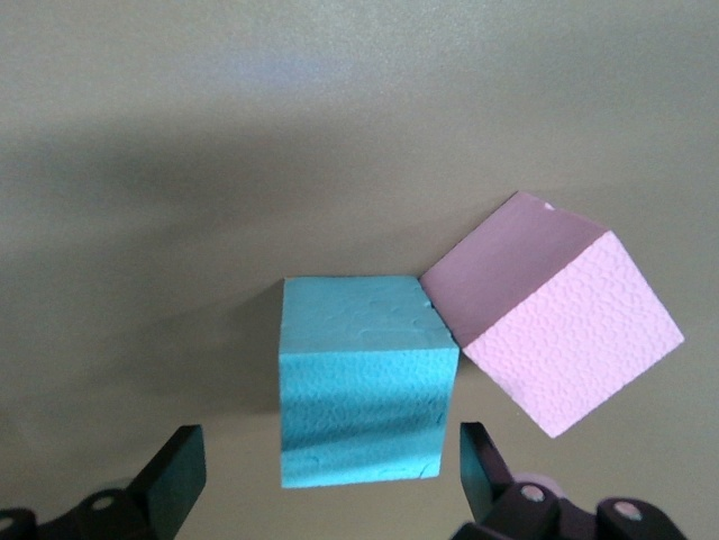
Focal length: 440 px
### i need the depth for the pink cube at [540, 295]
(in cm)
Estimated at 13.6 centimeters.

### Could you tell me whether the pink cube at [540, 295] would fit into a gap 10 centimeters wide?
yes

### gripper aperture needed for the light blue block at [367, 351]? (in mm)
57 millimeters, roughly.

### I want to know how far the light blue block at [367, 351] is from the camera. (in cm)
The camera is 14.0 centimeters from the light blue block at [367, 351].

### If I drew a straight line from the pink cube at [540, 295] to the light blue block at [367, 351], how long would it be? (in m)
Looks like 0.057 meters.

